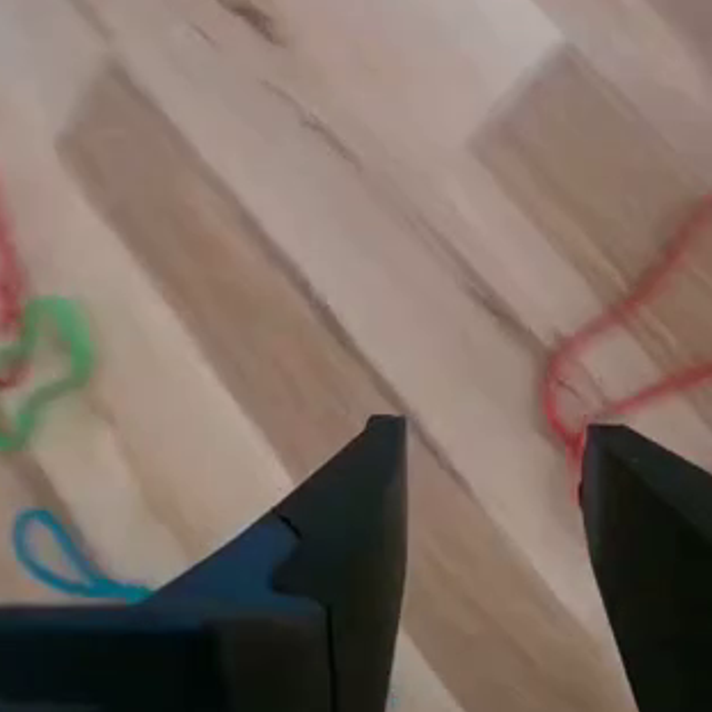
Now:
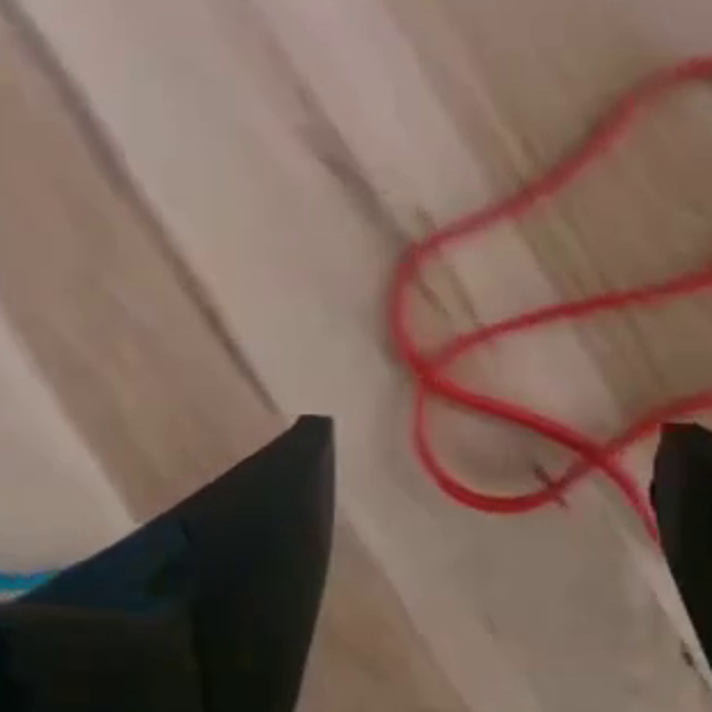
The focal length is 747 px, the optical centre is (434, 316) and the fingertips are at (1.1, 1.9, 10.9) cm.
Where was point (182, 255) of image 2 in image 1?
[386, 380]
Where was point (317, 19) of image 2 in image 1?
[464, 212]
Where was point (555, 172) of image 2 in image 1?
[643, 285]
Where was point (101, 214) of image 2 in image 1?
[327, 359]
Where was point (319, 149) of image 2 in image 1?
[479, 300]
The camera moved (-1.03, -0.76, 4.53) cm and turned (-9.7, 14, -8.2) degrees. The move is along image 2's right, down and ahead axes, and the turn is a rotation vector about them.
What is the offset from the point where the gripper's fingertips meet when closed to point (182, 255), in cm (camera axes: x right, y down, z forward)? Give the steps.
Match in image 1: (386, 380)
Lens distortion: small, but the parallax is too slight for a reliable depth
Estimated depth: about 13.3 cm
Right of the camera = (x - centre x) * depth / focal length = (182 - 434) * 13.3 / 747 = -4.5 cm
Down from the camera = (y - centre y) * depth / focal length = (255 - 316) * 13.3 / 747 = -1.1 cm
Offset = (right, down, depth) - fingertips = (-4.5, -1.1, 13.3) - (1.1, 1.9, 10.9) = (-5.6, -3.0, 2.4) cm
Would the fingertips close on that exact spot? no
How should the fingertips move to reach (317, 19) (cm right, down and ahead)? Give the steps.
Match in image 1: (464, 212)
Lens distortion: small
Corrected for the turn = (464, 212) rotated by (9.7, -14, 8.2) degrees = (302, 67)
Disparity in y = 67 - 19 = 48 px
Pixels from centre = 67 - 316 = -249 px
Depth = (focal length * move down - pixels from centre * move ahead) / disparity = (747 * (-0.76) - (-249) * 4.53) / 48 = (-567.72 - (-1127.97)) / 48 = 560.25 / 48 = 11.7 cm
Right of the camera = (x - centre x) * depth / focal length = (317 - 434) * 11.7 / 747 = -1.8 cm
Down from the camera = (y - centre y) * depth / focal length = (19 - 316) * 11.7 / 747 = -4.7 cm
Offset = (right, down, depth) - fingertips = (-1.8, -4.7, 11.7) - (1.1, 1.9, 10.9) = (-2.9, -6.6, 0.8) cm
Would the fingertips close on that exact spot? no
